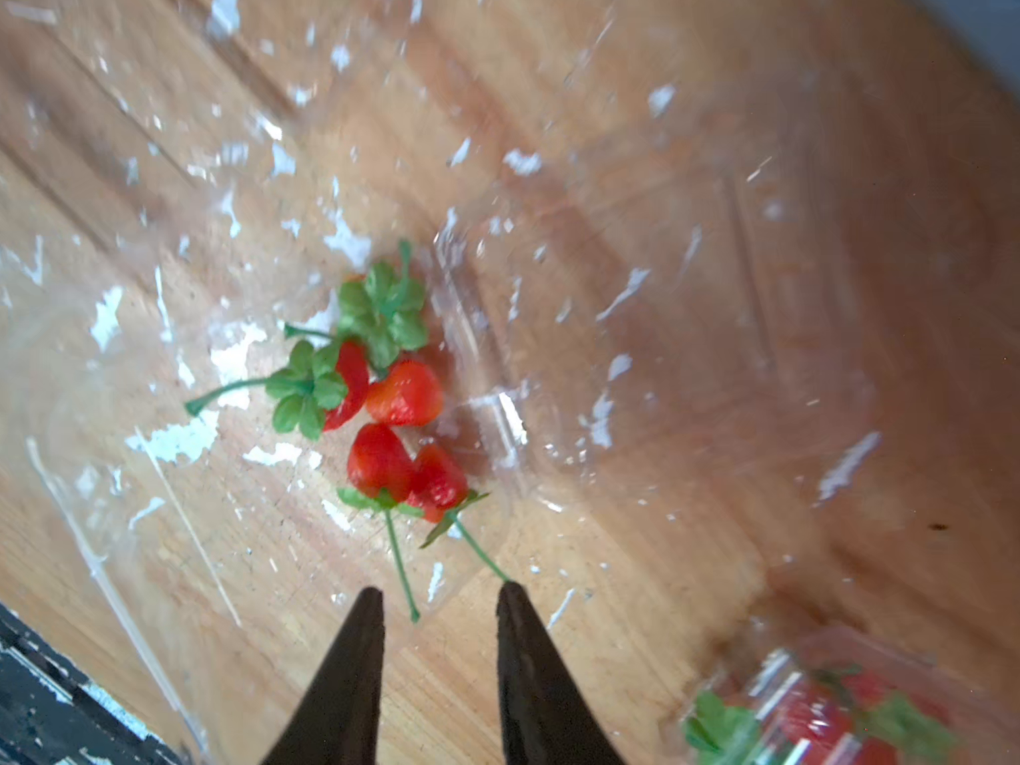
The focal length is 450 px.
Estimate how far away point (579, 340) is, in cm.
15.6
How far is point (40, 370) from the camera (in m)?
0.166
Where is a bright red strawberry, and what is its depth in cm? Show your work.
Location: (405, 399)
Opposite edges: (404, 360), (404, 425)
Size in pixels = 425 - 360 = 65 px
Physical size ≈ 1.9 cm
Depth = focal length * physical size / size in pixels = 450 * 1.9 / 65 = 13.2 cm
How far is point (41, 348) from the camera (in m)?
0.164
